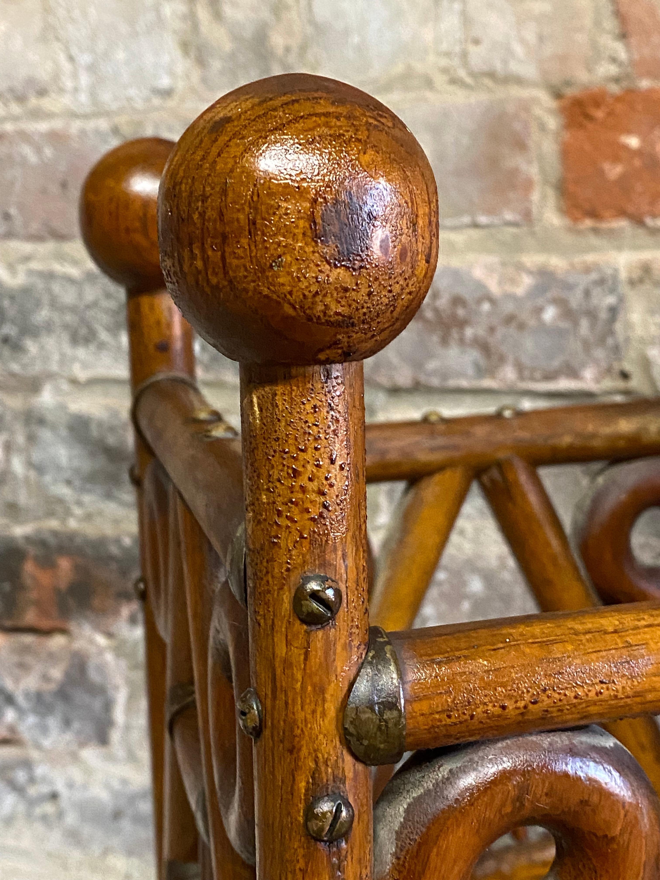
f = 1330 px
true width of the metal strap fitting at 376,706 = 1.1 centimetres.
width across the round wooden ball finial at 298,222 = 5.3 centimetres.
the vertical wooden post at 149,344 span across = 2.0 centimetres.
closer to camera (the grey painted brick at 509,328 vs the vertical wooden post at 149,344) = The vertical wooden post.
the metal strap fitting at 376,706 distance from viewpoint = 27.9 centimetres.
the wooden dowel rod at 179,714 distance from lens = 40.5 centimetres.
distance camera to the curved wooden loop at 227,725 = 32.7 centimetres.
